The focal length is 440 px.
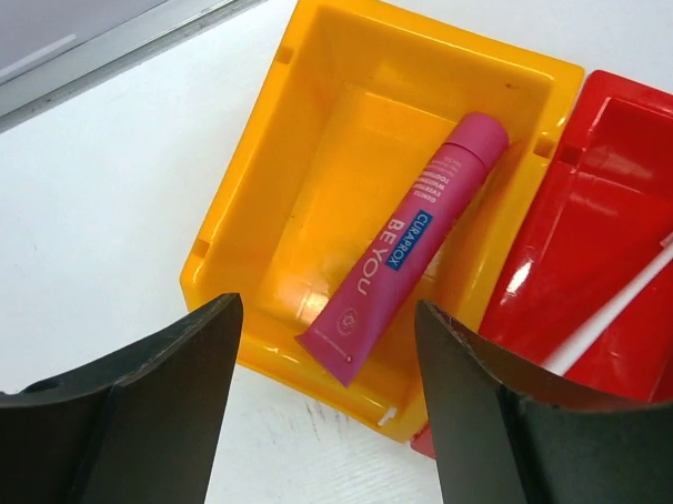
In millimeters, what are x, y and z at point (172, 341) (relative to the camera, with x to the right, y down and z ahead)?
(-38, 21, 100)

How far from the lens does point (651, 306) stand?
0.737ft

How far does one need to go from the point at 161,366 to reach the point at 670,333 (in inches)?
9.85

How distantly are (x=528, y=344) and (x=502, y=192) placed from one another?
9.7 cm

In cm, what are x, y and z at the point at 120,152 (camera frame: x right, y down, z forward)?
(-13.8, -6.4, 28.0)

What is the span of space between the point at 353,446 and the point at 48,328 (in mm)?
210

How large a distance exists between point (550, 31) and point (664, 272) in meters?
0.145

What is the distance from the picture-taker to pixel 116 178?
28.0 cm

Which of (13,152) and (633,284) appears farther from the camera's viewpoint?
(13,152)

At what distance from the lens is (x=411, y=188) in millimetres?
225

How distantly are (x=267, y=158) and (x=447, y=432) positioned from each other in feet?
0.455

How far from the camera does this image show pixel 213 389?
12.1 cm

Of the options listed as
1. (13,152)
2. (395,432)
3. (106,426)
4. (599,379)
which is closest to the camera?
(106,426)

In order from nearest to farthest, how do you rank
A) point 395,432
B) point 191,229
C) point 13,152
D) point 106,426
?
point 106,426, point 395,432, point 191,229, point 13,152

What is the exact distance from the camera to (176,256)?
0.890 feet

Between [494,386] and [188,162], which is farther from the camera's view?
[188,162]

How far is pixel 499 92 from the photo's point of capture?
18.8 cm

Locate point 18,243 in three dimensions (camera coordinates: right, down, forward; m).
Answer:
(-0.211, -0.006, 0.289)

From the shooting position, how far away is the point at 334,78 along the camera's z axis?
0.227m

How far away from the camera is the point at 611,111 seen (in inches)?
6.59

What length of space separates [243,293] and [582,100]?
0.177 m

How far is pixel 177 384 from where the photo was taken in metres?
0.095

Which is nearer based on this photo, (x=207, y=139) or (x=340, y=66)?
(x=340, y=66)
